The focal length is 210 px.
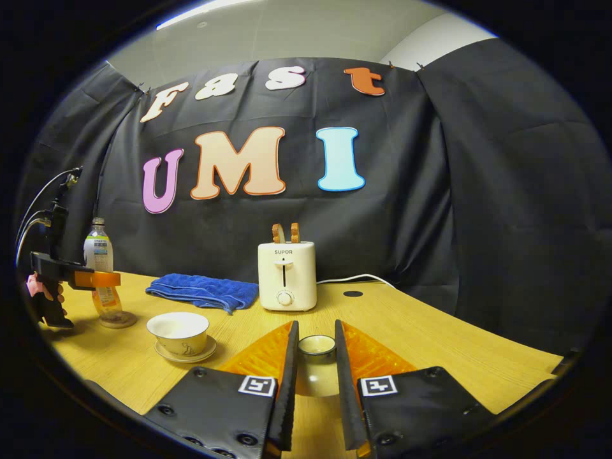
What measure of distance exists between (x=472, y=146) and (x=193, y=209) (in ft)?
3.631

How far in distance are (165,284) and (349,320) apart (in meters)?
0.532

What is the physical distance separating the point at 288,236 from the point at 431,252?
0.535m

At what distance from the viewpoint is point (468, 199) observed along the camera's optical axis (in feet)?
1.749

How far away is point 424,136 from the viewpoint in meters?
0.665

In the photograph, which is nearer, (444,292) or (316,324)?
(316,324)

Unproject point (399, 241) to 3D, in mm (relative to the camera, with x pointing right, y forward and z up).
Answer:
(336, 682, -50)

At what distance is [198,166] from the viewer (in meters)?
0.731

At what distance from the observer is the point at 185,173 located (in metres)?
0.740

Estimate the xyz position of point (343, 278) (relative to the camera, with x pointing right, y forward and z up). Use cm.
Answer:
(13.5, 71.7, -20.2)

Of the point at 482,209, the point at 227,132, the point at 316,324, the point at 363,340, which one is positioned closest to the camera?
the point at 363,340

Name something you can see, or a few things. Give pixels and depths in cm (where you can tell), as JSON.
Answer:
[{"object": "folded blue towel", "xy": [201, 290], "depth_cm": 47.6}, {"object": "cream porcelain teacup", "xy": [179, 331], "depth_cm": 21.5}, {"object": "cream toaster", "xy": [287, 275], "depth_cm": 42.7}, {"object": "small round teacup lid", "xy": [317, 357], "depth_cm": 10.1}, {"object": "coaster", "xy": [122, 322]}]

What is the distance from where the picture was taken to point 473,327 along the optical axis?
0.747 feet

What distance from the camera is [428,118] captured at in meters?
0.665

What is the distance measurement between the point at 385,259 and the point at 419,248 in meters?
0.135

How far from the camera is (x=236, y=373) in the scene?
6.7 cm

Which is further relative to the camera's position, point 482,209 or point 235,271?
point 235,271

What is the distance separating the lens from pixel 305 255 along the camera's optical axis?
16.95 inches
